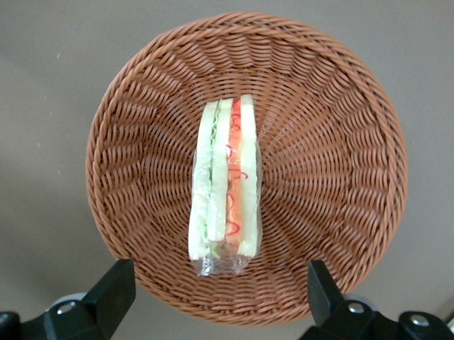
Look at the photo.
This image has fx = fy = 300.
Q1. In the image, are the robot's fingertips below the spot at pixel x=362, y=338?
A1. no

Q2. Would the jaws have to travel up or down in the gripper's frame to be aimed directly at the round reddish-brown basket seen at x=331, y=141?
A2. up

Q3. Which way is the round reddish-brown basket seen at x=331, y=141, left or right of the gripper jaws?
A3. right

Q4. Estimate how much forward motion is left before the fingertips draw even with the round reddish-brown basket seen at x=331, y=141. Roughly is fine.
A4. ~6 inches

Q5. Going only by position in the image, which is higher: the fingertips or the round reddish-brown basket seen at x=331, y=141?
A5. the round reddish-brown basket seen at x=331, y=141

